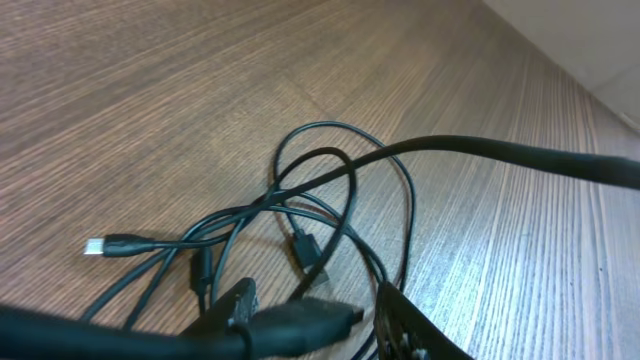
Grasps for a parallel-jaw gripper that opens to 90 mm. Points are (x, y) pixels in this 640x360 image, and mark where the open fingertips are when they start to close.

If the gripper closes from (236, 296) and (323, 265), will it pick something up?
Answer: No

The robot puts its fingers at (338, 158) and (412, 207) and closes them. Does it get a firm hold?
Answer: Yes

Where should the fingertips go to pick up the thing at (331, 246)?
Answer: [[345, 125], [401, 212]]

